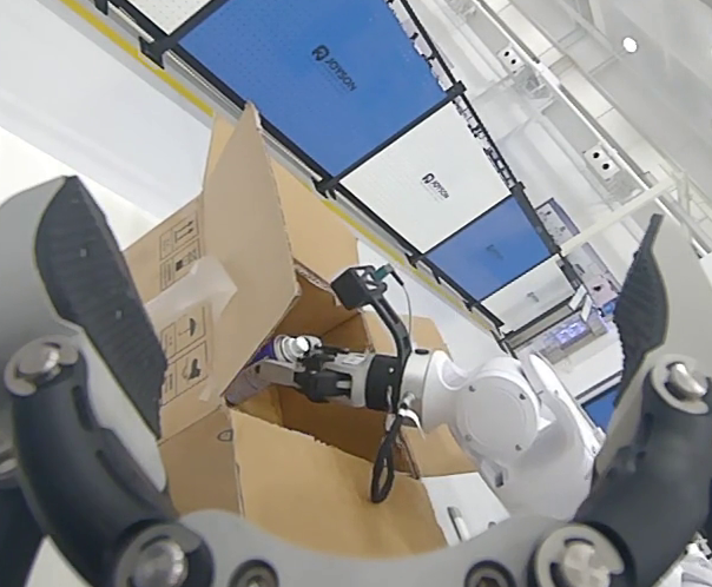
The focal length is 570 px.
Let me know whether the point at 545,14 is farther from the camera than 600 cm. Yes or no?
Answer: yes
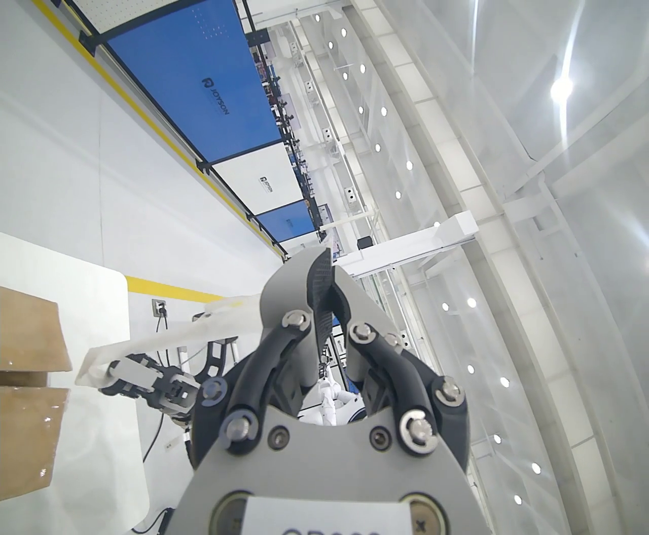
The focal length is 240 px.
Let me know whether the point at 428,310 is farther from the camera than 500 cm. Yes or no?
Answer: yes
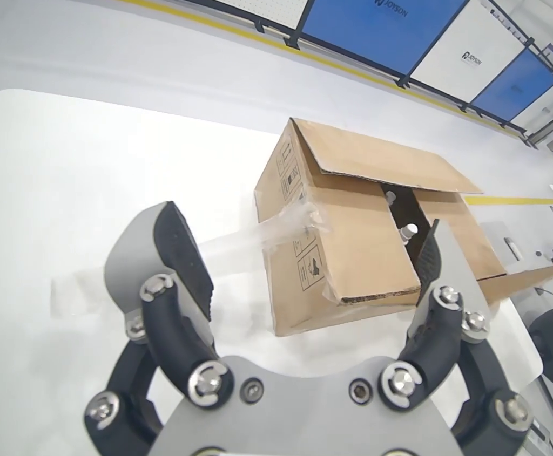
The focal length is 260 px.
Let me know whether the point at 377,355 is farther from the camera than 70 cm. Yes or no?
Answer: no
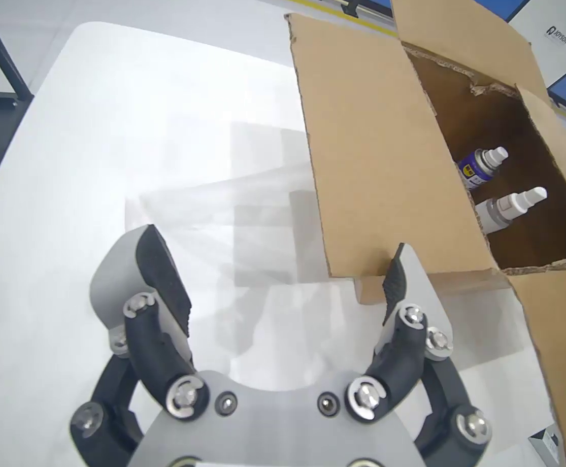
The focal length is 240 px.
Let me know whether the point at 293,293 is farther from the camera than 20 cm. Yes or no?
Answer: yes
